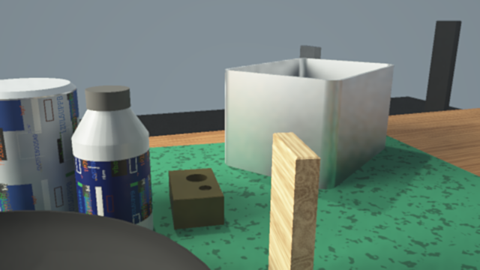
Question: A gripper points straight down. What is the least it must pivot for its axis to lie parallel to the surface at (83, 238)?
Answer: 34 deg

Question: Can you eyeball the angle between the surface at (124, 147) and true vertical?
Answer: 1 deg

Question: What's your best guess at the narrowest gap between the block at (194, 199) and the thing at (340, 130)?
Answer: 2.7 inches

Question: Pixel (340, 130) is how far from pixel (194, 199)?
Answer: 6.3 inches

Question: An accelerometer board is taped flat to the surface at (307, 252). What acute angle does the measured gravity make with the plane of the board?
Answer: 0 deg

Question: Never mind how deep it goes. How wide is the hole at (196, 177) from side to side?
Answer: 0.7 inches

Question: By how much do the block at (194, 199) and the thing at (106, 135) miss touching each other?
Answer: 0.6 inches

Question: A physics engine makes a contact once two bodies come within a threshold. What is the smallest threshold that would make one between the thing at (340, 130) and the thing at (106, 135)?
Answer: 5.5 inches

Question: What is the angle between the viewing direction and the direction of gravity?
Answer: 74 deg

